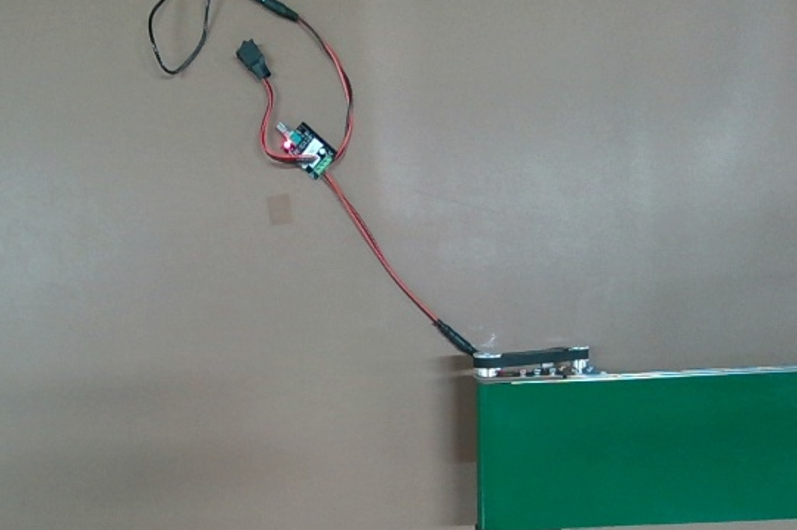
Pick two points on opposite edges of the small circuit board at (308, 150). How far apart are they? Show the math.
True span ≈ 6.2 cm
Edge pixels: (283, 124), (326, 168)
Span in the image = √((326 − 283)² + (168 − 124)²) = 62 px
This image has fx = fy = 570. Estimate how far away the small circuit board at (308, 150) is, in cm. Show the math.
Depth = focal length × true span ÷ span in the image = 570 × 6.2 ÷ 62 = 57.0 cm
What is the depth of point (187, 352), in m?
0.605
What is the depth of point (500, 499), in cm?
55.6
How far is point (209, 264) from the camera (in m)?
0.594
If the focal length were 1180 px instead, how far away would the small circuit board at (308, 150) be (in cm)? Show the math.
Depth = focal length × true span ÷ span in the image = 1180 × 6.2 ÷ 62 = 118.0 cm
